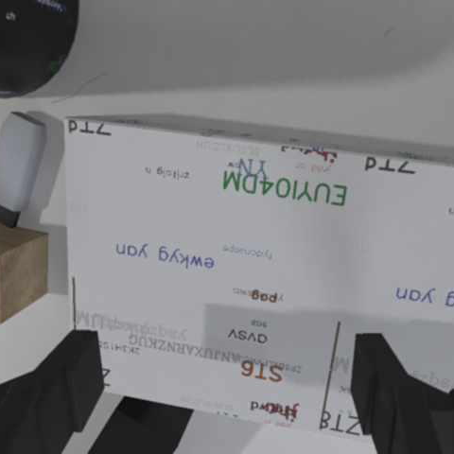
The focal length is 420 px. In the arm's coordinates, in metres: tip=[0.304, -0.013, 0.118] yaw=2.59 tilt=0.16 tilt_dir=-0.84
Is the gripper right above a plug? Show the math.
Plug: at (14, 167)
Where the gripper would land: (239, 330)
Error right in the picture ≈ -0.096 m
Error up in the picture ≈ 0.056 m
Picture right, in the arm's axes = (cos(yaw), sin(yaw)) = (cos(2.59), sin(2.59)) = (-0.852, 0.524)
Picture up, in the arm's axes = (-sin(yaw), cos(yaw)) = (-0.524, -0.852)
Move = error right · picture right + error up · picture up = -0.096 · (-0.852, 0.524) + 0.056 · (-0.524, -0.852) = (0.052, -0.098) m
New position = tip + move = (0.304, -0.013) + (0.052, -0.098) = (0.356, -0.111) m
Length of the move = √(0.052² + (-0.098)²) = 0.111 m
Lined up (within 0.02 m)? 0.111 ≥ 0.02, so no
